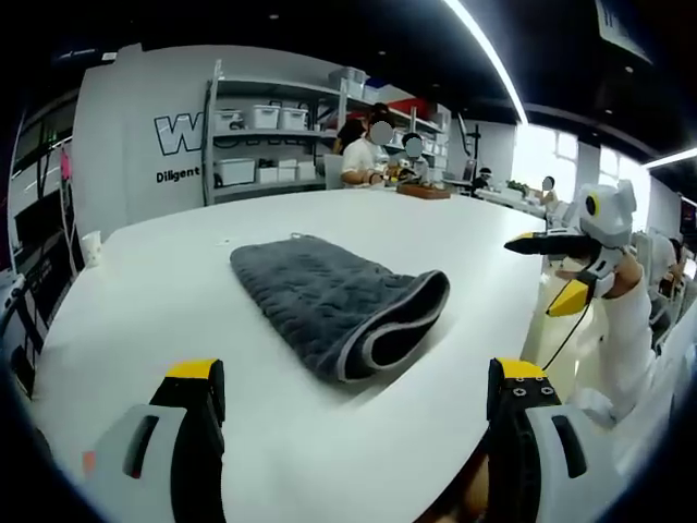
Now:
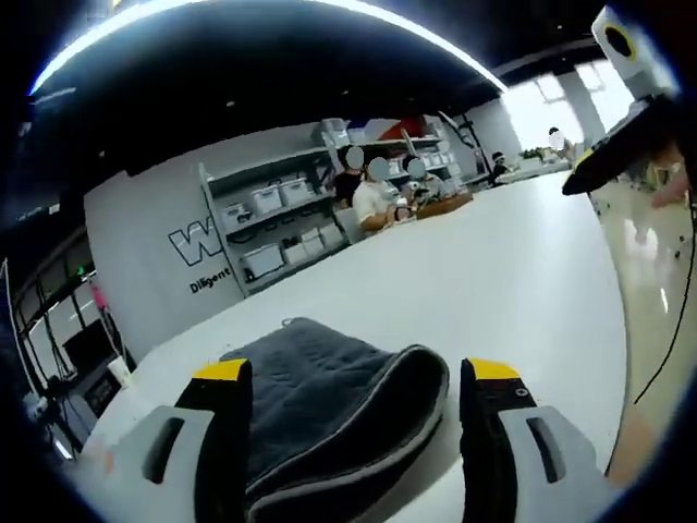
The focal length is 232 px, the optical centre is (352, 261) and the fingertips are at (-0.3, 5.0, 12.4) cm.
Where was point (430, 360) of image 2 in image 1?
[441, 281]
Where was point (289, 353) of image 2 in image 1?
[318, 258]
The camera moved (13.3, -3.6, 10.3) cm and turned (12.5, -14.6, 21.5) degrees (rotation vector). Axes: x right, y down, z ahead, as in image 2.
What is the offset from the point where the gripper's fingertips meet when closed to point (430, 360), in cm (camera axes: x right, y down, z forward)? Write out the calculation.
Same point in image 1: (441, 281)
Lens distortion: large, but it has little effect on this depth
Corrected for the turn = (441, 281) rotated by (-12.5, 14.6, -21.5) degrees = (533, 286)
Parallax in x = 533 - 430 = 103 px
Pixels from centre = 533 - 352 = 181 px
Depth = (focal length · move right - pixels from centre · move ahead) / parallax = (232 · 13.3 - 181 · 10.3) / 103 = (3085.6 - 1864.3) / 103 = 1221.3 / 103 = 11.9 cm
Right of the camera ≈ 4.5 cm
Down from the camera ≈ 5.7 cm
From the fingertips = (right, down, depth) - fingertips = (4.5, 5.7, 11.9) - (-0.3, 5.0, 12.4) = (4.8, 0.7, -0.5) cm
Between the fingers? maybe
